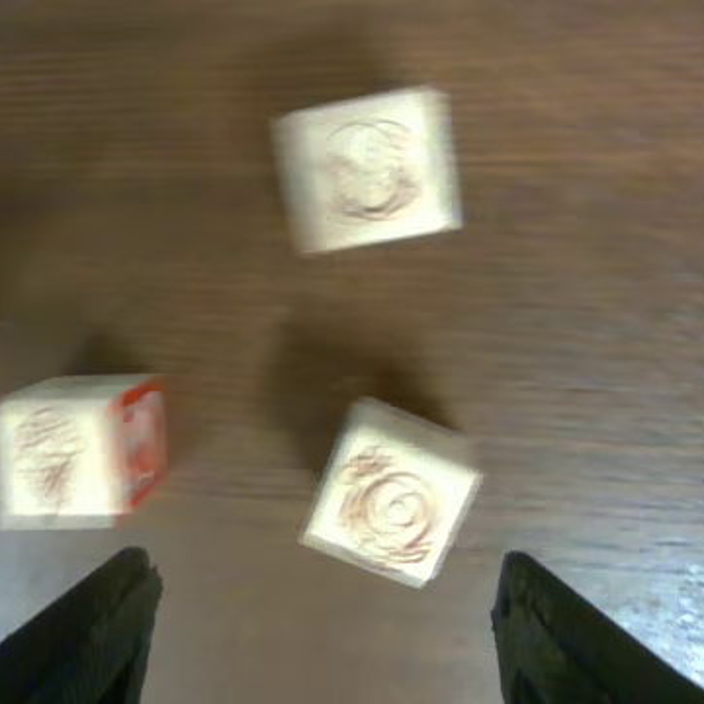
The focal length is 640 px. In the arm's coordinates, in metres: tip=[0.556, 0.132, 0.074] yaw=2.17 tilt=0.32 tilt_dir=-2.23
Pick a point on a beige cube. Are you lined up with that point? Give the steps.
Beige cube: at (401, 480)
Going straight down, the gripper lands at: (343, 477)
Gap right in the picture ~ 0.013 m
Gap up in the picture ~ 0.000 m
Picture right, in the arm's axes = (cos(yaw), sin(yaw)) = (cos(2.17), sin(2.17)) = (-0.564, 0.826)
Picture up, in the arm's axes = (-sin(yaw), cos(yaw)) = (-0.826, -0.564)
Move = gap right * picture right + gap up * picture up = 0.013 * (-0.564, 0.826) + 0.000 * (-0.826, -0.564) = (-0.007, 0.011) m
New position = tip + move = (0.556, 0.132) + (-0.007, 0.011) = (0.549, 0.143) m
Length of the move = sqrt((-0.007)**2 + 0.011**2) = 0.013 m
Lined up (within 0.02 m)? 0.013 < 0.02, so yes
